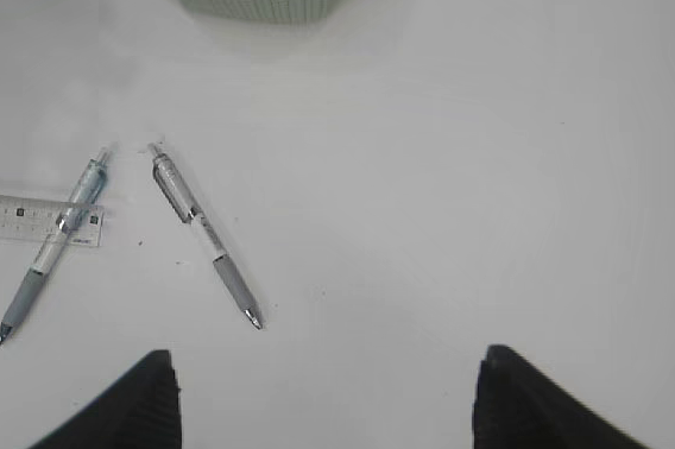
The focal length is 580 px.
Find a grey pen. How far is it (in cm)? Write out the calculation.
Location: (175, 188)
Edges: (148, 146), (260, 327)
Size in the image = sqrt((260 - 148)**2 + (327 - 146)**2) = 213 px
Physical size ~ 15.0 cm
Depth = focal length * physical size / size in the image = 580 * 15.0 / 213 = 40.8 cm
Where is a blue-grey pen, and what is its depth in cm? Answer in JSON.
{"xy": [90, 184], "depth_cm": 40.4}
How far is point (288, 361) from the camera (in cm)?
39.5
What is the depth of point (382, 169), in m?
0.41
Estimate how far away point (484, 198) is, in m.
0.41
